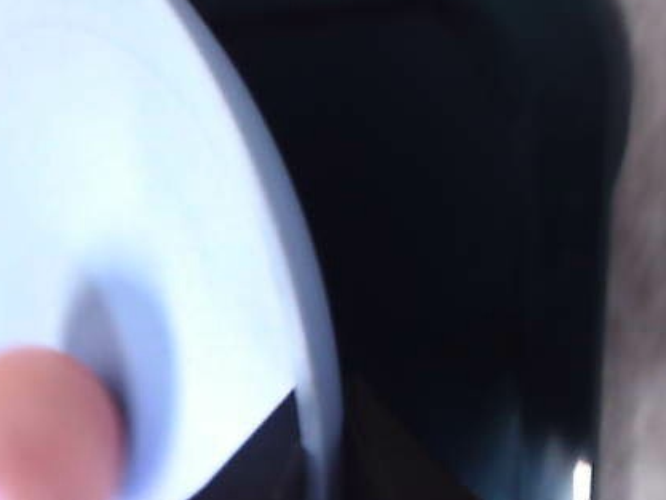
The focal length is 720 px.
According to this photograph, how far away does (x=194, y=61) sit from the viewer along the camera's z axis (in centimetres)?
9.1

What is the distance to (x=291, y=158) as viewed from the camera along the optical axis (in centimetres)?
14.0

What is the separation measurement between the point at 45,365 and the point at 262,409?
0.06 meters

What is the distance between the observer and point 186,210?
0.14m

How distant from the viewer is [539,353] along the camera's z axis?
0.12 m

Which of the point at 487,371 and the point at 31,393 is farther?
the point at 31,393

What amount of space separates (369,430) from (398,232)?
0.129 feet

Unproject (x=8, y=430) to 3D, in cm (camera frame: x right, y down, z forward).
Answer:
(-6.6, 3.7, 14.8)

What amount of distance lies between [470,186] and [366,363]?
0.04m

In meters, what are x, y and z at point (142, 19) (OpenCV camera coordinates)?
(-0.034, -0.041, 0.128)

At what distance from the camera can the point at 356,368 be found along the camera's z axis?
141 mm

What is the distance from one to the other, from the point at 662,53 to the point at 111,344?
129 mm

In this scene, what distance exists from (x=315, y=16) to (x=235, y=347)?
6.3cm

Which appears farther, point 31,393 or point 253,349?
point 31,393

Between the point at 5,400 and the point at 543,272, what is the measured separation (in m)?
0.11

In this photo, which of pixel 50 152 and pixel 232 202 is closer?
pixel 232 202

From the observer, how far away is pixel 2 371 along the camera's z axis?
6.22 inches

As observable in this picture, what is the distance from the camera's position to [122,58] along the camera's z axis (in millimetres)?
139

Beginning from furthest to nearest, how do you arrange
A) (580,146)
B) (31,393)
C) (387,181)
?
(31,393) → (387,181) → (580,146)

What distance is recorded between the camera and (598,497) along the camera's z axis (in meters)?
0.12

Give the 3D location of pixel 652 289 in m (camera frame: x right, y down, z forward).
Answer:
(0.049, 0.006, 0.111)

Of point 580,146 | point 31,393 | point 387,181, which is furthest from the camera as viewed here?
point 31,393

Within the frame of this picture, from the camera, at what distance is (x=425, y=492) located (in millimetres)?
85
